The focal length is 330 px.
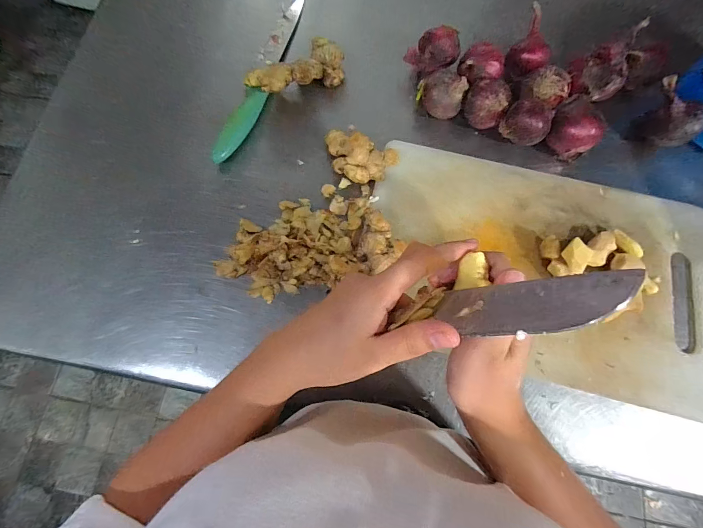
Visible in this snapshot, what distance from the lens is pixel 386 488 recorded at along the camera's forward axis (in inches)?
7.04

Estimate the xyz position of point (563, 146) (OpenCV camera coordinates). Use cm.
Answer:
(26.3, -14.8, 42.6)

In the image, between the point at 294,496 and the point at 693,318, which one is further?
the point at 693,318

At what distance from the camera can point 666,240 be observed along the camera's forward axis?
0.414 m

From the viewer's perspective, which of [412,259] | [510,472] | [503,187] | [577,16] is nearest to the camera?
[412,259]

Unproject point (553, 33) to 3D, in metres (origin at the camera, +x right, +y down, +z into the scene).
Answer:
(0.712, -0.821, 1.199)

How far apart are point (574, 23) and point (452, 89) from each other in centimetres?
112.6

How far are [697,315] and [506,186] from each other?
24.8 cm

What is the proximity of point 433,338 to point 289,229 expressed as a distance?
246mm

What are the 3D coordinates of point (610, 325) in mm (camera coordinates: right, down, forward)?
(282, 65, 381)

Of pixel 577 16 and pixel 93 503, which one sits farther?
pixel 577 16

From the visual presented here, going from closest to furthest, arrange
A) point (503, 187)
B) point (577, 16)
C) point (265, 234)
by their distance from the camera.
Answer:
point (265, 234) → point (503, 187) → point (577, 16)

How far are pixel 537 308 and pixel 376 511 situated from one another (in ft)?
0.419

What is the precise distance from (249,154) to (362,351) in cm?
33.7

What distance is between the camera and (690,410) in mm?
361

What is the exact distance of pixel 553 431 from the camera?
364mm

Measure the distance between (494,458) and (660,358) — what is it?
27.1 centimetres

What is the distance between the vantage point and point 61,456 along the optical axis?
1.198 m

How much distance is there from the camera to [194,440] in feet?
0.800

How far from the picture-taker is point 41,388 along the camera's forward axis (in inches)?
51.03

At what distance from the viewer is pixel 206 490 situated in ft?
0.564

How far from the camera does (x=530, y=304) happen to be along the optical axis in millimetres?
177
